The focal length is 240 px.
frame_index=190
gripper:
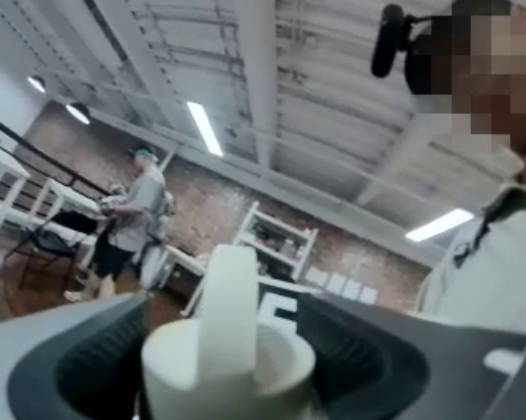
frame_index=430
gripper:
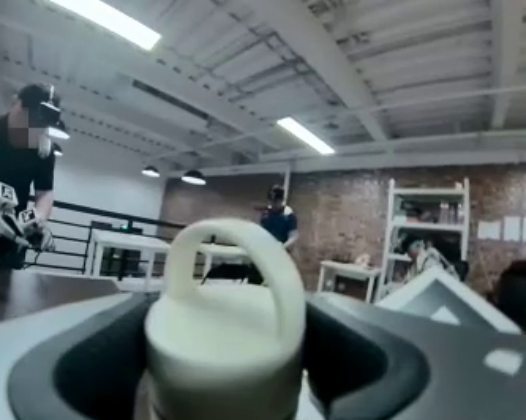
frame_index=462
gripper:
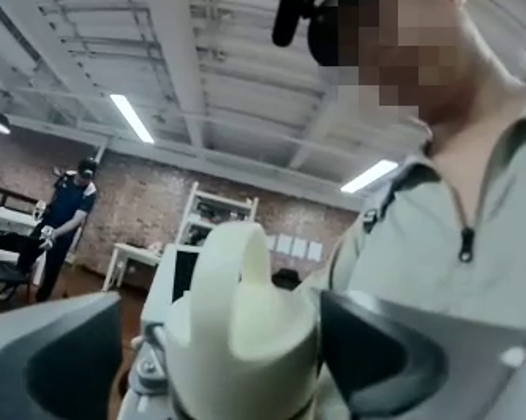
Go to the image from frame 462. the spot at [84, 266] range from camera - 3.24 metres
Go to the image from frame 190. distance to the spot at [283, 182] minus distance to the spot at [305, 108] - 1.36 metres
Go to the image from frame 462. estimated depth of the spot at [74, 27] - 1.58 metres
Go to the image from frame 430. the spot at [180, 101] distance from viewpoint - 2.95 metres
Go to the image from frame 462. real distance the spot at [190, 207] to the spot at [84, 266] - 2.13 metres
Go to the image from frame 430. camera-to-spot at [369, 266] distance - 3.51 metres
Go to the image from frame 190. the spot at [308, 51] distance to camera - 1.77 metres
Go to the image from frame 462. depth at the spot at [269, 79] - 2.21 metres
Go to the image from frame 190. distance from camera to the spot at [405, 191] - 2.65 metres
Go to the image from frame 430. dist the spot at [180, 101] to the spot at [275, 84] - 1.33 metres
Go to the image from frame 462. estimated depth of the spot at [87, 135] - 3.44 metres
